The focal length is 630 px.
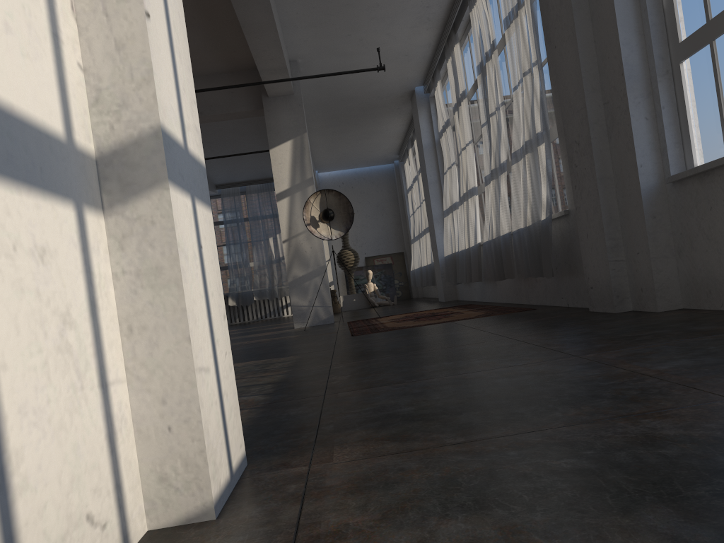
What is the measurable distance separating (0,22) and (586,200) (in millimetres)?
4328

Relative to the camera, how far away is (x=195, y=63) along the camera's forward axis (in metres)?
8.94

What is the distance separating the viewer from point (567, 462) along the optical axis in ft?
4.26

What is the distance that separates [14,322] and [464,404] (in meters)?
1.44

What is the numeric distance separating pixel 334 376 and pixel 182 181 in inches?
77.1

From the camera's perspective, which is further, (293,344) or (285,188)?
(285,188)

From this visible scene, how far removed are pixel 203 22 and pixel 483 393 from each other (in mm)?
7109

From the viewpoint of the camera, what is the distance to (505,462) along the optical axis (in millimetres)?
1358

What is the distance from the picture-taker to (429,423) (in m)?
1.84

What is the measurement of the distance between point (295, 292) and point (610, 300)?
222 inches

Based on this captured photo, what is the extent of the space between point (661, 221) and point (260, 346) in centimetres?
401

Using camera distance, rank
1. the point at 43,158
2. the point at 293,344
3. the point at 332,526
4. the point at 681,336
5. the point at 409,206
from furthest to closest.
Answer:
the point at 409,206 → the point at 293,344 → the point at 681,336 → the point at 332,526 → the point at 43,158

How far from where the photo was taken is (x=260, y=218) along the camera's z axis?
17921mm

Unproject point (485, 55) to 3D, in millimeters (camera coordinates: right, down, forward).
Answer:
(1125, -2678, 7298)

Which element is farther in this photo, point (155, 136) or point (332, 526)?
point (155, 136)

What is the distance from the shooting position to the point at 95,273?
3.83 ft

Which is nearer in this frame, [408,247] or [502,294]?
[502,294]

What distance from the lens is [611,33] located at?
13.9ft

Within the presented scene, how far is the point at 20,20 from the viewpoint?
3.31 ft

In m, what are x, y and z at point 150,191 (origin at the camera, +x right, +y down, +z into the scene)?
(-0.48, -0.19, 1.26)

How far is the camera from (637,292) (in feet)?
14.4

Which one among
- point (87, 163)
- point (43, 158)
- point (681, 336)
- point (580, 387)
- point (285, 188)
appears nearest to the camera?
point (43, 158)

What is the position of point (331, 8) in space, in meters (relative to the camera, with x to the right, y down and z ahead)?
(-0.72, -3.46, 7.84)
